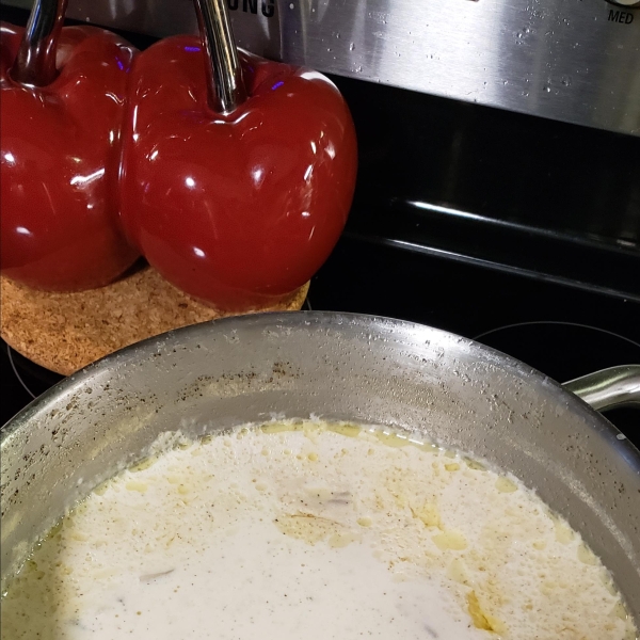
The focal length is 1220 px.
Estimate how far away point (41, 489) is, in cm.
56.8
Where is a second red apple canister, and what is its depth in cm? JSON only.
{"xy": [235, 175], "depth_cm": 59.5}
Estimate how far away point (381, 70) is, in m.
0.630
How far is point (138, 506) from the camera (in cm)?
59.4
